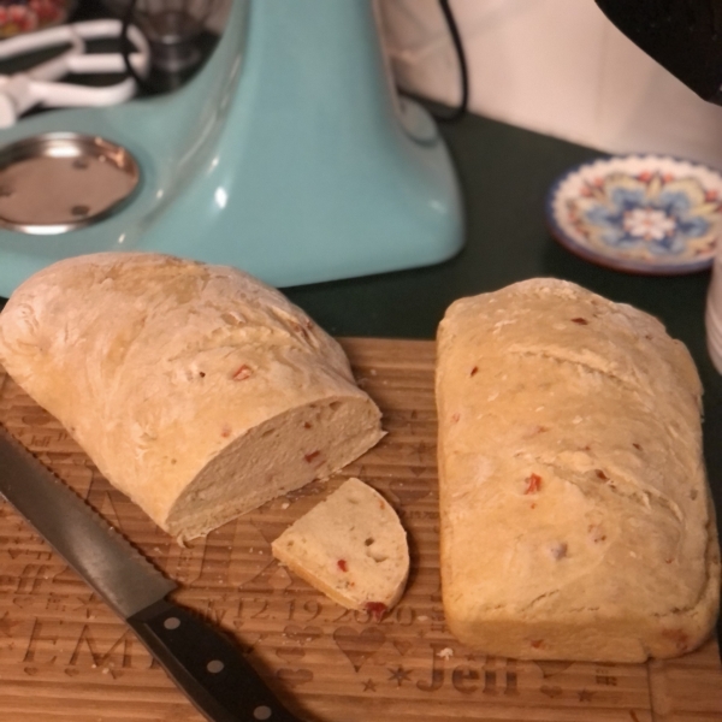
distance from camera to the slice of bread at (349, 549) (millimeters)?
596
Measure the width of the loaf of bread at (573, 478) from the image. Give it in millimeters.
108
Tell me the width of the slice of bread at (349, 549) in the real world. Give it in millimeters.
54
